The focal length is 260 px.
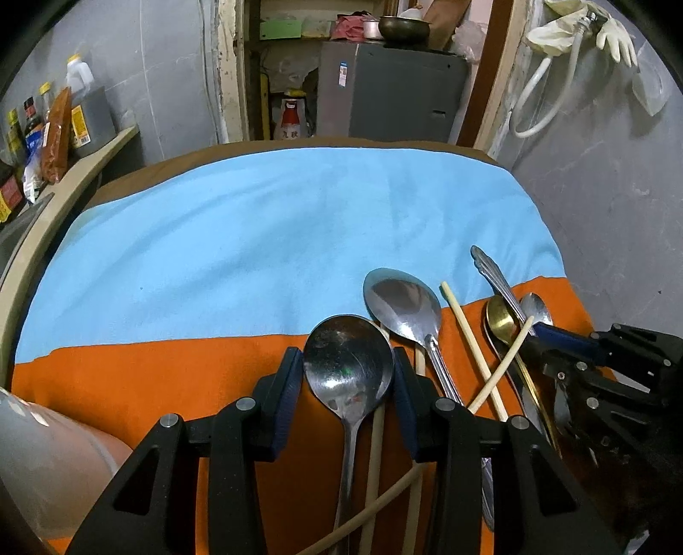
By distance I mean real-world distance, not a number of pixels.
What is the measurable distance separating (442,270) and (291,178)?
12.0 centimetres

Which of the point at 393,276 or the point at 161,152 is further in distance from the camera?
the point at 161,152

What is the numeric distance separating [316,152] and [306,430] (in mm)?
192

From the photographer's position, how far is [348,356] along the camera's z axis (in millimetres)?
109

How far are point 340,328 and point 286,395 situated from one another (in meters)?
0.041

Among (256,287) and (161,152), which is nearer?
(256,287)

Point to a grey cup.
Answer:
(43,448)

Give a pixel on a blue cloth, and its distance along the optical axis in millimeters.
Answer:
(278, 235), 151 millimeters

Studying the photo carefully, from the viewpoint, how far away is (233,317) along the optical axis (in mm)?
125

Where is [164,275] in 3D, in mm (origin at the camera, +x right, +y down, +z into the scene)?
(-103, -8, 126)

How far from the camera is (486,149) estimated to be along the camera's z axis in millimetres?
638

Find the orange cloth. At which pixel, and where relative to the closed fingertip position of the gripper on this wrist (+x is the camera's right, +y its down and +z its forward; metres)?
(170, 376), offset (-0.084, 0.008, -0.028)

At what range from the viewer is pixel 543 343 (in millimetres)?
121

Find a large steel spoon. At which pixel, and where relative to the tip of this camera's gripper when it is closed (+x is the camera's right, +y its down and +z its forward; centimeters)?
(348, 354), offset (0.3, -0.7, -2.1)

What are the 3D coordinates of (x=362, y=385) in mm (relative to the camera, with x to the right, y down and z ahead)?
(8, 40, 102)

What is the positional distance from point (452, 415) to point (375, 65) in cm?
99.3

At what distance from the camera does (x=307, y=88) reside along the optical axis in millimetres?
1171

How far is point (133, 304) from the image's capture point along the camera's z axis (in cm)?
11.4

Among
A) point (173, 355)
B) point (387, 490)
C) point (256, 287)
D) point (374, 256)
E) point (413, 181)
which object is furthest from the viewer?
point (413, 181)

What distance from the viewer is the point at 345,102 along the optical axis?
2.656 ft

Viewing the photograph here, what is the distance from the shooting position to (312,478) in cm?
8.9
